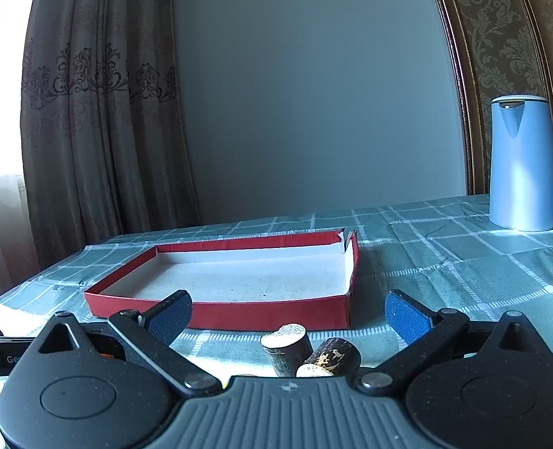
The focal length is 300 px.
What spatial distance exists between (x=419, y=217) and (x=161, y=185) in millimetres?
1099

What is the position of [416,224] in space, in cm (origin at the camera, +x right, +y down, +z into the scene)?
(24.8, 0.1, 49.6)

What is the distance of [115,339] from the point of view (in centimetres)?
8.0

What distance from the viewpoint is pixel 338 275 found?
0.358 metres

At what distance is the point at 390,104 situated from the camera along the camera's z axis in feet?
3.336

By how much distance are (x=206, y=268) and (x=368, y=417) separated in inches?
16.22

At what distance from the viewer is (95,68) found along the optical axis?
2.819ft

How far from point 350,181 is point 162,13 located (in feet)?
4.250

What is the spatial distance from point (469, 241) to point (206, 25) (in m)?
1.442

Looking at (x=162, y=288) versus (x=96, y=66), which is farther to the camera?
(x=96, y=66)

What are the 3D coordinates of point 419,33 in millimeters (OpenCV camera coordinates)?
(542, -733, 883)

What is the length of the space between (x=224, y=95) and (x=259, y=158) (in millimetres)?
347

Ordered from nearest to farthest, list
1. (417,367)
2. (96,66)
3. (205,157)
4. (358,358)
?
(417,367) → (358,358) → (96,66) → (205,157)

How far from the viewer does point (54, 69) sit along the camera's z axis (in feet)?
2.456

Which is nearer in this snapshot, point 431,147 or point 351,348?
point 351,348

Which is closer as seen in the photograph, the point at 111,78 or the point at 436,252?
the point at 436,252

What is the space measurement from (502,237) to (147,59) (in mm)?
1453

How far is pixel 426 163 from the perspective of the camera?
1022mm

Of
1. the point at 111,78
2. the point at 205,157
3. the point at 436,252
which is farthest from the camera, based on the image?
the point at 205,157

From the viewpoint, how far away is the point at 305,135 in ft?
3.898

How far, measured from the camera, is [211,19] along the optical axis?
1191 mm

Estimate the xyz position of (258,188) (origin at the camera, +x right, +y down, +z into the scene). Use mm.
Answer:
(-79, -159, 1332)

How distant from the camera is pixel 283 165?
1258mm
